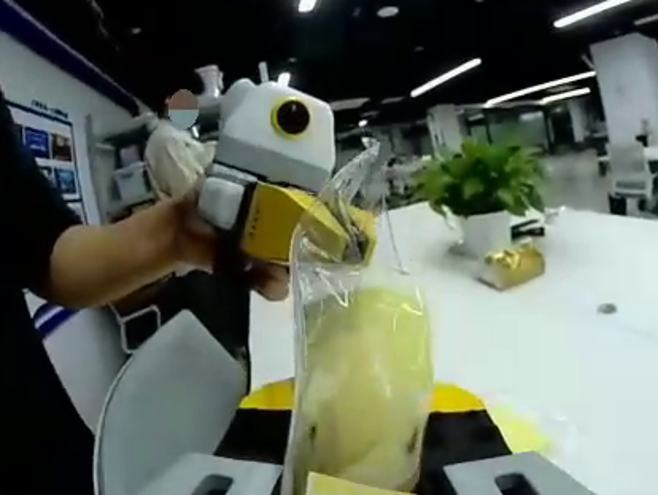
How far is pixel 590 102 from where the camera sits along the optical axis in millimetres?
3664

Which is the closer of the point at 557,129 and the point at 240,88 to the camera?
the point at 240,88

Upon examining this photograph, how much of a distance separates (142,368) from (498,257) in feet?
2.21

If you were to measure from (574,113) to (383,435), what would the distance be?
19.197 ft

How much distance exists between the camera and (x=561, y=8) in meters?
2.59

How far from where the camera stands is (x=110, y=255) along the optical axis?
262 mm

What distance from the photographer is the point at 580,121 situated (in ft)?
12.79

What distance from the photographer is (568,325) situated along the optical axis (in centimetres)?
43.3

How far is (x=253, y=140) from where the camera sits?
19.1 centimetres

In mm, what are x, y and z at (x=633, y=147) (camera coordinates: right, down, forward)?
(2686, -868, 1963)

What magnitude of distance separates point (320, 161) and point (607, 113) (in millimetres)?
5551

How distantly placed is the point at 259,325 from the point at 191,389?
375 mm

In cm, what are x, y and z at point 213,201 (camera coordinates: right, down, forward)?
(-5.3, -2.0, 14.5)

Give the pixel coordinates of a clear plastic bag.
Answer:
(358, 379)

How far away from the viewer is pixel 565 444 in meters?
0.24

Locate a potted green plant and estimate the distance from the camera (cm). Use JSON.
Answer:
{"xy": [485, 182], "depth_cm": 73.8}

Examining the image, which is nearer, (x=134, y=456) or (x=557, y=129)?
(x=134, y=456)

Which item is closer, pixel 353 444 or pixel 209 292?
pixel 353 444

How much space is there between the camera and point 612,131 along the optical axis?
3429mm
